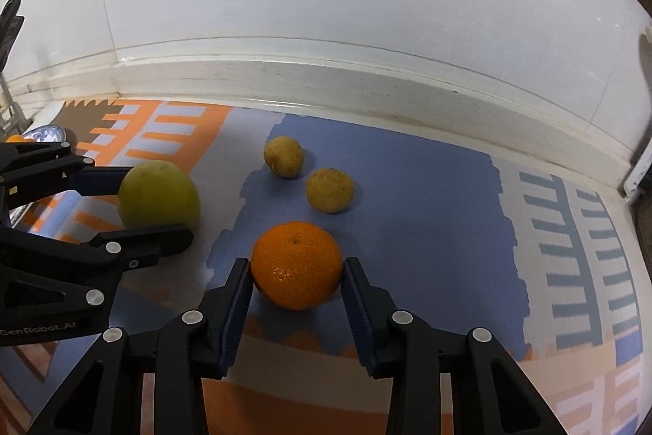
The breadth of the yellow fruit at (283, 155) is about 2.5 cm.
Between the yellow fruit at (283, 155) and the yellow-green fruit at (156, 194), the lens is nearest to the yellow-green fruit.
